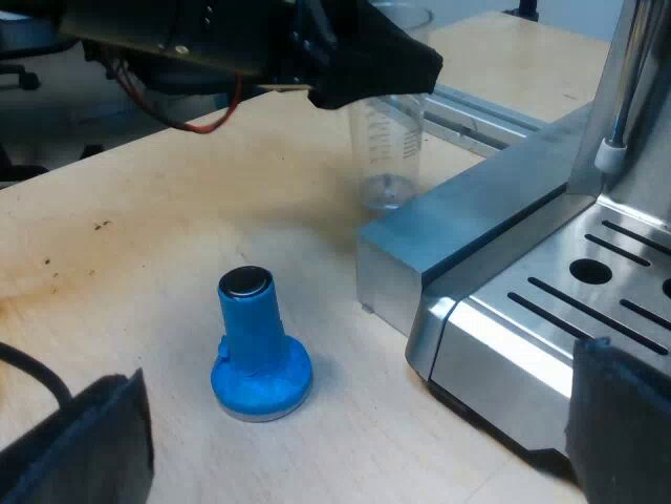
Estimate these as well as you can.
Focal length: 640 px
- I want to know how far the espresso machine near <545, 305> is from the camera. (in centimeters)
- Around 28.5 cm.
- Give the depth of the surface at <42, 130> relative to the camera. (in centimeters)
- Looks like 214.4 cm.
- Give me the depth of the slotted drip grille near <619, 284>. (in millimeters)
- Looks like 295 mm.
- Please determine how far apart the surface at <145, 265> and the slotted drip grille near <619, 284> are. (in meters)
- Somewhere around 0.279 m.
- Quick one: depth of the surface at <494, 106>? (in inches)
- Its depth is about 19.7 in.
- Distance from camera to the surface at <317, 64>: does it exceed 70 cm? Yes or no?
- no
